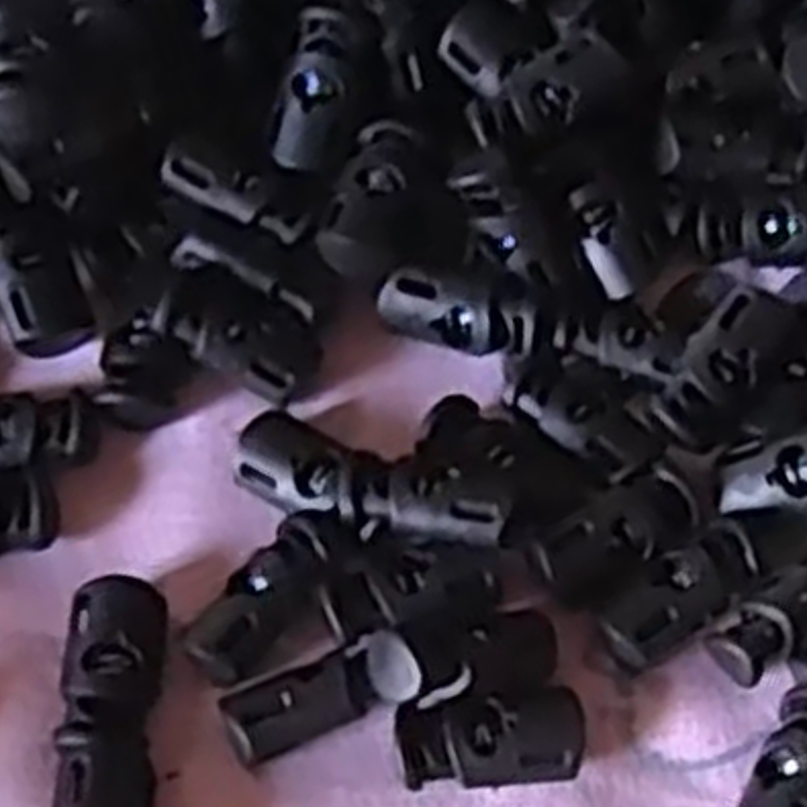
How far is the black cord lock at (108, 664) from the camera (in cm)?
22.7
